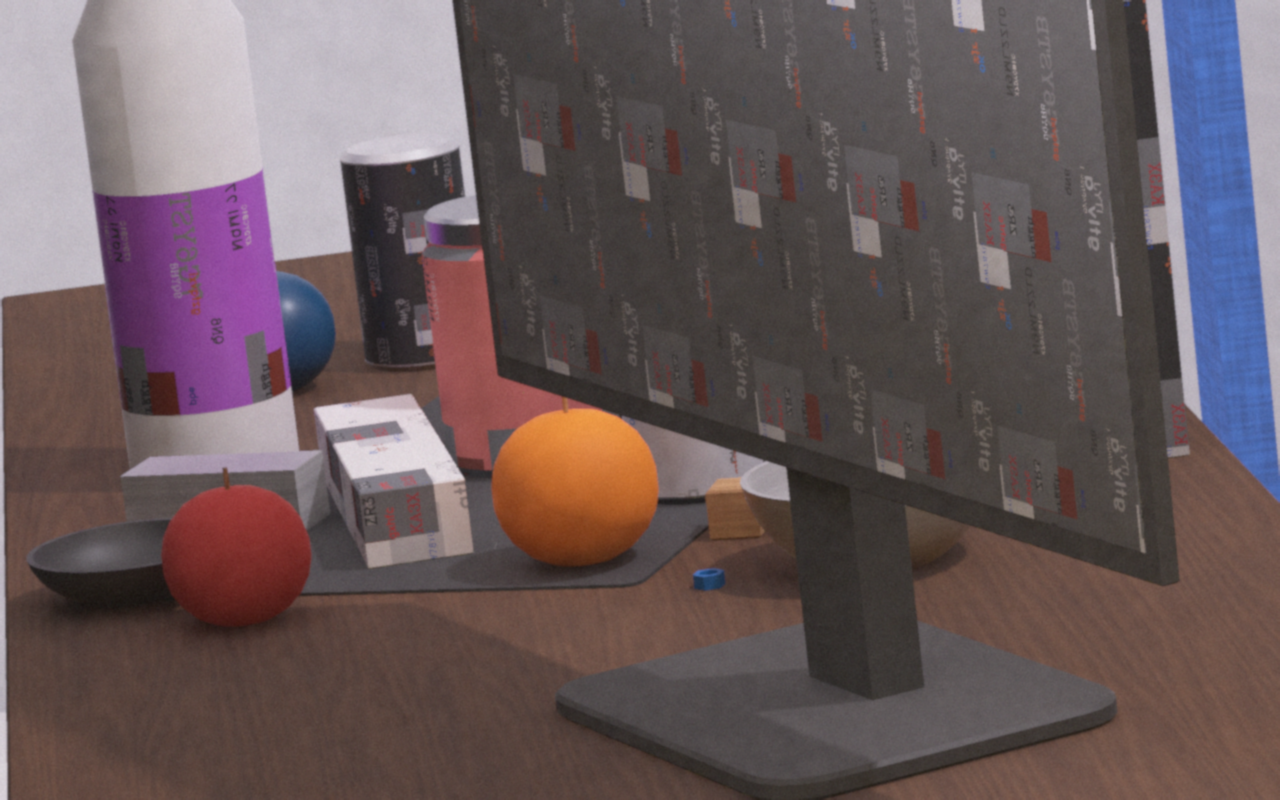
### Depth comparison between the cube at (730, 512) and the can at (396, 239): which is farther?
The can

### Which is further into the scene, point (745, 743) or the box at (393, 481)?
The box at (393, 481)

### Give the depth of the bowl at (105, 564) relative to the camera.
9.5 ft

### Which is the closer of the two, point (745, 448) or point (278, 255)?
Point (745, 448)

